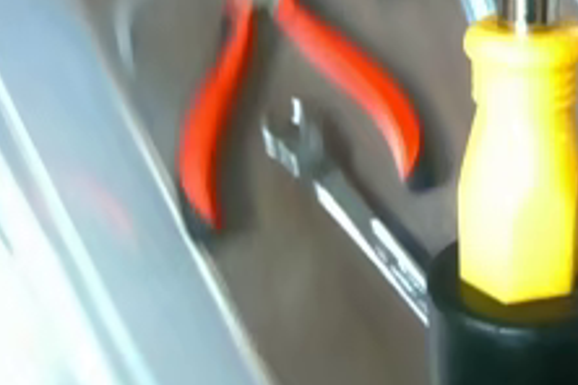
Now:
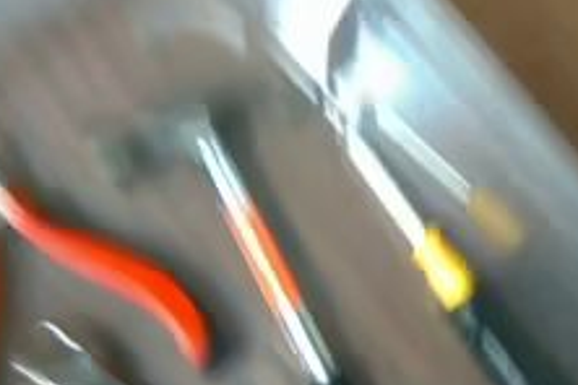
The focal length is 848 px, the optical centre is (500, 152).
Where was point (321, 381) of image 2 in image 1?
hidden
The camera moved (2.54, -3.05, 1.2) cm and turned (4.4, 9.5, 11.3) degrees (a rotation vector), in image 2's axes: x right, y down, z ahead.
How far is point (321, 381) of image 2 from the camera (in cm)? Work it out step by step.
Match in image 1: hidden, so can't triangulate
Depth by eye ≈ 29.1 cm
